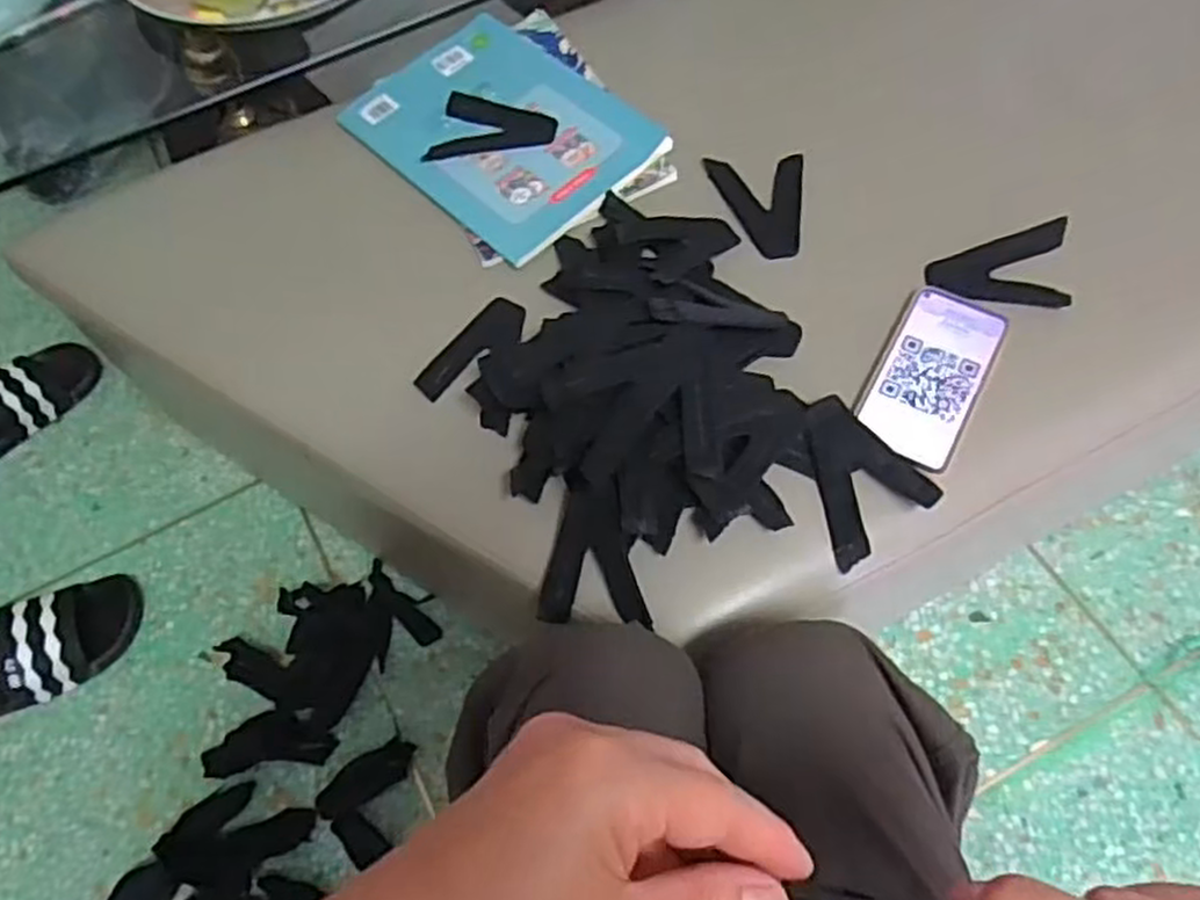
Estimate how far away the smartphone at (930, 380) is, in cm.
62.2
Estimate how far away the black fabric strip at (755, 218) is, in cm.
70.5
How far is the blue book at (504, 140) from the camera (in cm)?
74.9
